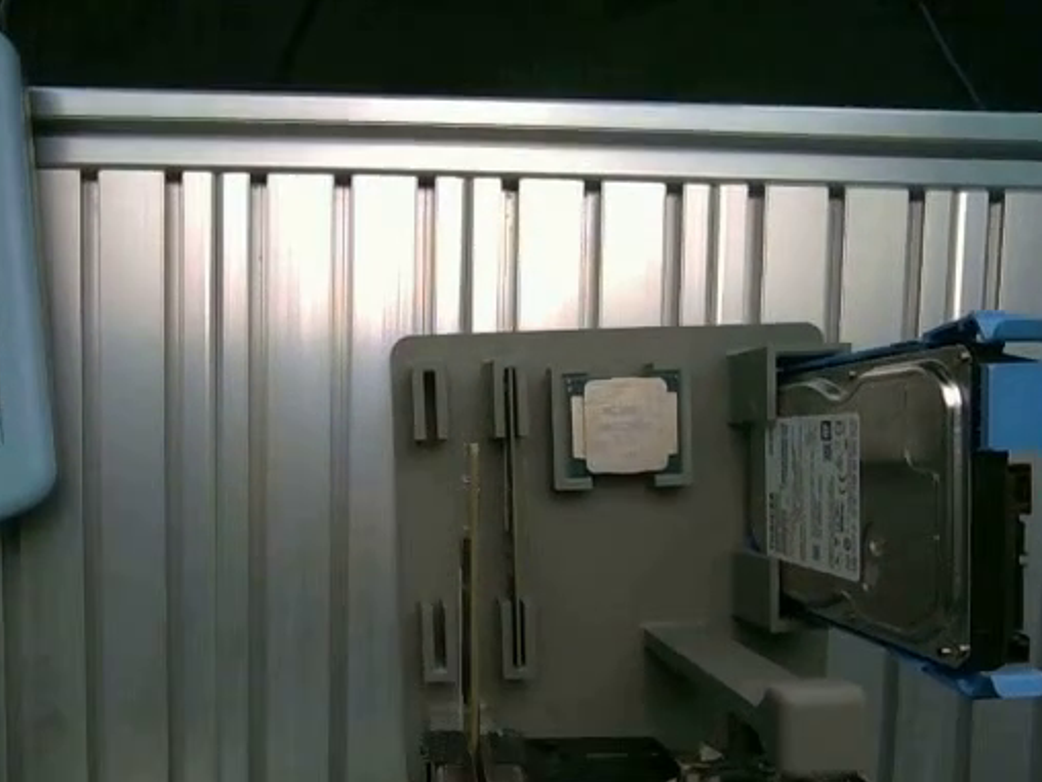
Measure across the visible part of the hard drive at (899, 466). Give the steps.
Actual size: about 10.3 cm
Opposite edges: (886, 643), (909, 345)
Apparent size = sqrt((909 - 886)^2 + (643 - 345)^2) = 299 px
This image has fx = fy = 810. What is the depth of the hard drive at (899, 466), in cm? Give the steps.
Depth = focal length * actual size / apparent size = 810 * 10.3 / 299 = 27.9 cm
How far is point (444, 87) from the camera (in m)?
1.163
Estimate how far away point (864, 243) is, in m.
0.389
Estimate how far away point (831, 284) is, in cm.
39.1
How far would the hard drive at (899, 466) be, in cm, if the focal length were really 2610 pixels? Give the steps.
Depth = focal length * actual size / apparent size = 2610 * 10.3 / 299 = 89.9 cm
